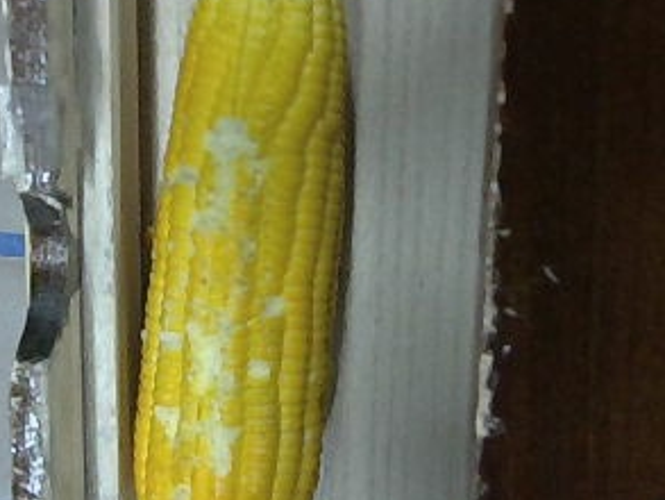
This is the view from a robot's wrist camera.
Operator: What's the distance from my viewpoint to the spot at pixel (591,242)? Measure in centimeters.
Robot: Approx. 22.5 cm.
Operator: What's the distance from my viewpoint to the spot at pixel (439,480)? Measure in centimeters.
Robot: Approx. 33.7 cm.
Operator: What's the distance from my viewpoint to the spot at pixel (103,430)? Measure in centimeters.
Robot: Approx. 28.8 cm.
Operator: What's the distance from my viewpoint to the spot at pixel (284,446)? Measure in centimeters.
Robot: Approx. 28.9 cm.
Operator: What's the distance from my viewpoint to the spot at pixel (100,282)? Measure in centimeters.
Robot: Approx. 27.7 cm.
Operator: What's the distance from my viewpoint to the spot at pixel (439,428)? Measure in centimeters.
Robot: Approx. 33.1 cm.
